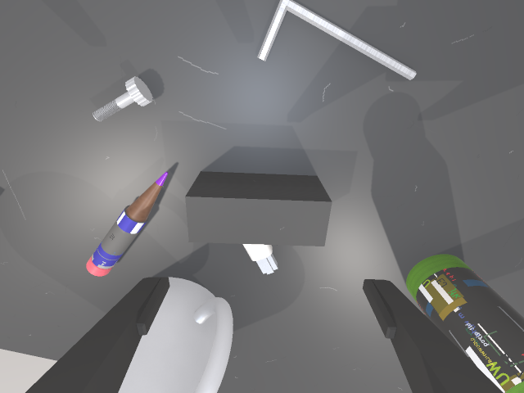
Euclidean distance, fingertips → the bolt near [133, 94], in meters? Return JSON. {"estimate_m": 0.118}
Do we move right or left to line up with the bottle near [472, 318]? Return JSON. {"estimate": "right"}
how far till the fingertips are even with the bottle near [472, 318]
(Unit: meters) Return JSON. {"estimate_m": 0.046}
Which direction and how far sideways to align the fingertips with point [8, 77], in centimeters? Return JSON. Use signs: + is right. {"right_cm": -14.4}
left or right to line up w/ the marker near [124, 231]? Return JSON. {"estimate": "left"}
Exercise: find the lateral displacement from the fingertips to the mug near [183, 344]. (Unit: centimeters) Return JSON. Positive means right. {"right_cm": -5.1}
